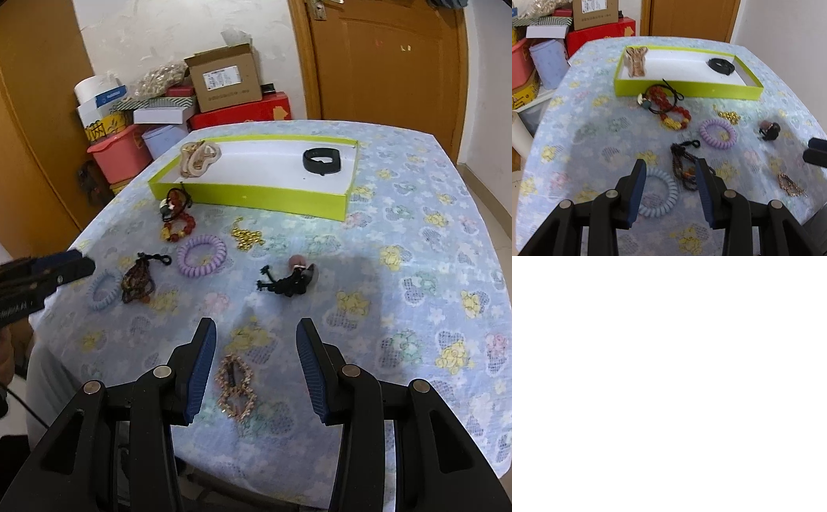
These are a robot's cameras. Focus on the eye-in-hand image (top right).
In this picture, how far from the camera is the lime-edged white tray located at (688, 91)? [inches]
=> 10.3 inches
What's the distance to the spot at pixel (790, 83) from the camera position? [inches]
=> 38.9 inches
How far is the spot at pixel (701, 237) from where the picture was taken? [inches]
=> 5.1 inches
